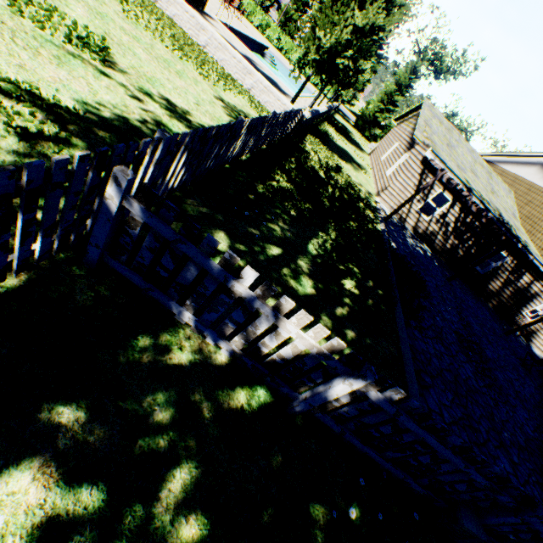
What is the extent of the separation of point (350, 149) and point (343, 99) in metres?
40.3

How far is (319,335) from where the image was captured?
270 cm

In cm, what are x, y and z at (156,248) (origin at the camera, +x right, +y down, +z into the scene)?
(-112, -23, 266)

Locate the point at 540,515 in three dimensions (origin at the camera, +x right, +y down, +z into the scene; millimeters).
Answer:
(3122, 2836, 3156)

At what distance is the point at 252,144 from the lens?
7.10m

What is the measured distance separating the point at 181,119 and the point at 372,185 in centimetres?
1437

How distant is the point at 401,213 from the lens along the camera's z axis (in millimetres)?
16078

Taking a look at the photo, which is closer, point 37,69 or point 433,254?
point 37,69

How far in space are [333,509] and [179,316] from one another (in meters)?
2.74

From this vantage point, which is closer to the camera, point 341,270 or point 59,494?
point 59,494

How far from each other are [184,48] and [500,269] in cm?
1981

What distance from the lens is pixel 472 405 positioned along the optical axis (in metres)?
6.83

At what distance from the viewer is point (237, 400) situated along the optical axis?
10.1 feet

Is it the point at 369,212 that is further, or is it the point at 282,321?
the point at 369,212

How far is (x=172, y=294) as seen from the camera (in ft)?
9.68

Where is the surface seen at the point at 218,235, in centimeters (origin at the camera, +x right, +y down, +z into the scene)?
(-91, -62, 468)

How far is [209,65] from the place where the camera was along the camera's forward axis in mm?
10703

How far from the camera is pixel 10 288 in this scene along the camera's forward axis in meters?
2.41

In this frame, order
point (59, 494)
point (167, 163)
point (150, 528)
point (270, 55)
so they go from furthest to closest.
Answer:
point (270, 55), point (167, 163), point (150, 528), point (59, 494)

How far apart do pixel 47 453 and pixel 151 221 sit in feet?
6.25

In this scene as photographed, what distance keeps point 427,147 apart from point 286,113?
10.5 metres

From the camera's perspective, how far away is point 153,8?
10516 millimetres

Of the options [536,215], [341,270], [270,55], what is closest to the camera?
[341,270]
